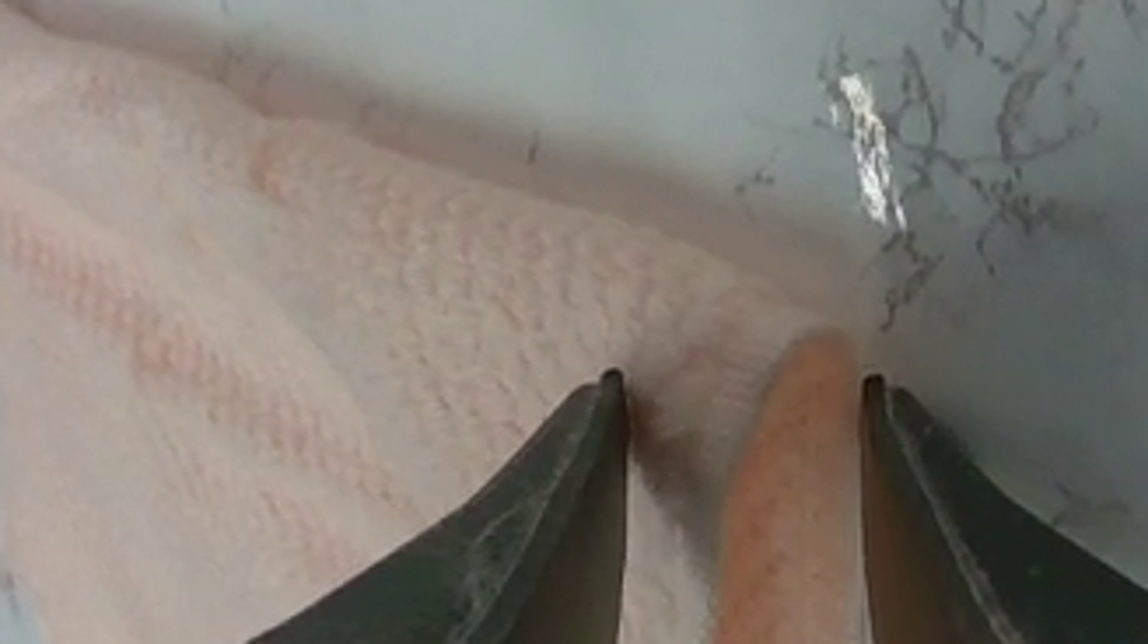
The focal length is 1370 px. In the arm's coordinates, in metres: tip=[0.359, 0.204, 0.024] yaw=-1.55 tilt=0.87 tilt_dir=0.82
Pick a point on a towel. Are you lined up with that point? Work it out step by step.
Towel: pixel (271, 337)
Going straight down, the gripper lands at: (749, 415)
Offset right in the image ≈ -0.100 m
Offset up in the image ≈ -0.016 m, ignoring height (the point only appears above the landing spot because of the viewpoint)
Image right, in the arm's axes = (cos(yaw), sin(yaw)) = (cos(-1.55), sin(-1.55)) = (0.021, -1.000)
Image up, in the arm's axes = (-sin(yaw), cos(yaw)) = (1.000, 0.021)
Move = offset right × image right + offset up × image up = -0.100 × (0.021, -1.000) + (-0.016) × (1.000, 0.021) = (-0.018, 0.100) m
New position = tip + move = (0.359, 0.204) + (-0.018, 0.100) = (0.341, 0.304) m
Distance to move = √((-0.018)² + 0.100²) = 0.102 m
Lined up (within 0.02 m)? 0.102 ≥ 0.02, so no
